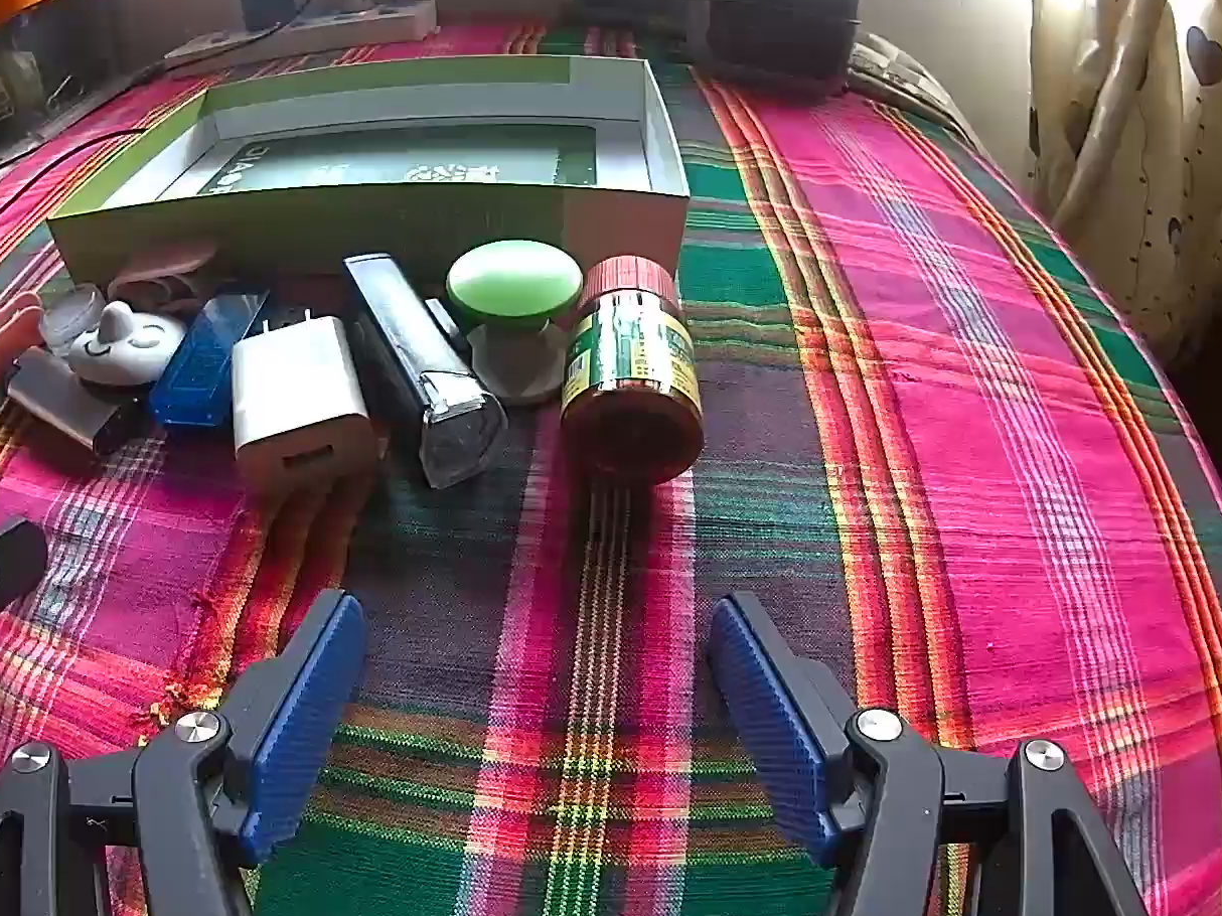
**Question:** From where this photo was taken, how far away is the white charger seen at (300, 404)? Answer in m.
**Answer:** 0.135 meters

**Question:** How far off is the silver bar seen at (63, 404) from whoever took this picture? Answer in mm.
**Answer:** 151 millimeters

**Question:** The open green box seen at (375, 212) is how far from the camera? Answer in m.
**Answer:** 0.178 meters

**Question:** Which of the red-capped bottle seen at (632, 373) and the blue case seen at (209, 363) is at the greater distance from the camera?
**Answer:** The blue case

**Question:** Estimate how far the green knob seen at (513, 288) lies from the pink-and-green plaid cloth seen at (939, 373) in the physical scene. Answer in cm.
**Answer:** 14.2 centimeters

